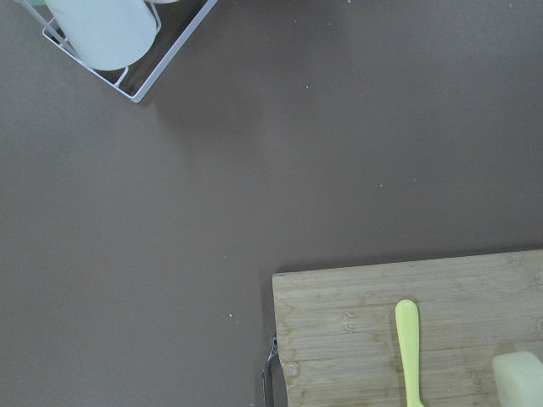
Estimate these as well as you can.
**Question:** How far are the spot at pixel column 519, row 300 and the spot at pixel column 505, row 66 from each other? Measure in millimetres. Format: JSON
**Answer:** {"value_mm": 252}

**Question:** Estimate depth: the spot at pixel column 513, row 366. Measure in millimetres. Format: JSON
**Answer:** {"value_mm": 360}

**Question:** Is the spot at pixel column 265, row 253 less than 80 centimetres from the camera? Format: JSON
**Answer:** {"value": true}

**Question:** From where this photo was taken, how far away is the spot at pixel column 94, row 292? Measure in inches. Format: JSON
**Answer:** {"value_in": 16}

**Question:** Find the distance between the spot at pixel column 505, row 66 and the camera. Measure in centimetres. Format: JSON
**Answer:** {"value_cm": 43}

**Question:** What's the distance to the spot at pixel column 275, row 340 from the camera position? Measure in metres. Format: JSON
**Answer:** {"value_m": 0.40}

